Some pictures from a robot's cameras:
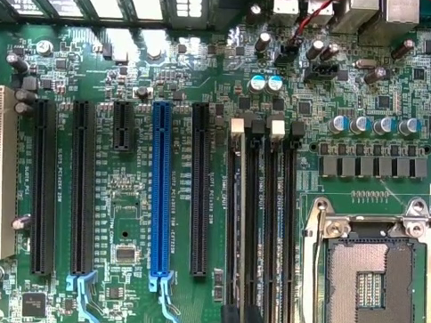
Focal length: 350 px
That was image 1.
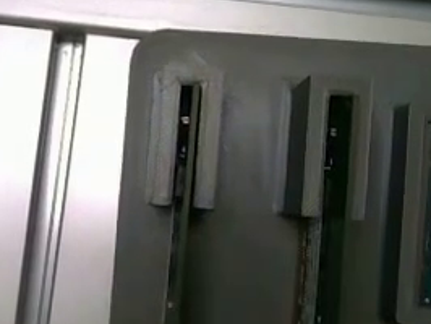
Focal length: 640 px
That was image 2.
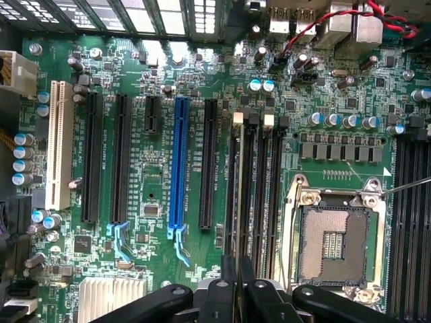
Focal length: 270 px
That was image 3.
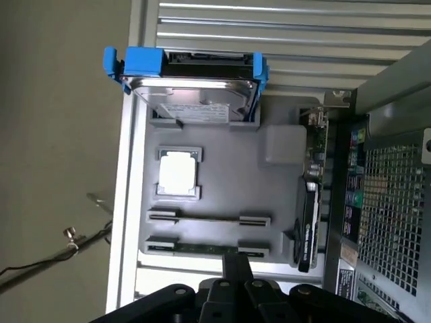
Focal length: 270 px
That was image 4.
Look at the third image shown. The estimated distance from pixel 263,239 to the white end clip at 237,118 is 9 centimetres.
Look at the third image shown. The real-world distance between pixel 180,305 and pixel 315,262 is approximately 14 centimetres.
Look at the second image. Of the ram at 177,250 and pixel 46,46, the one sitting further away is pixel 46,46.
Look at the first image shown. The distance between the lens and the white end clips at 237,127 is 18 centimetres.
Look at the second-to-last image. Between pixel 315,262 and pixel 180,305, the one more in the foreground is pixel 180,305.
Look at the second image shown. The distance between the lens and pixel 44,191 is 18 centimetres.
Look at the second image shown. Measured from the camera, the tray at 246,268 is 17 centimetres away.
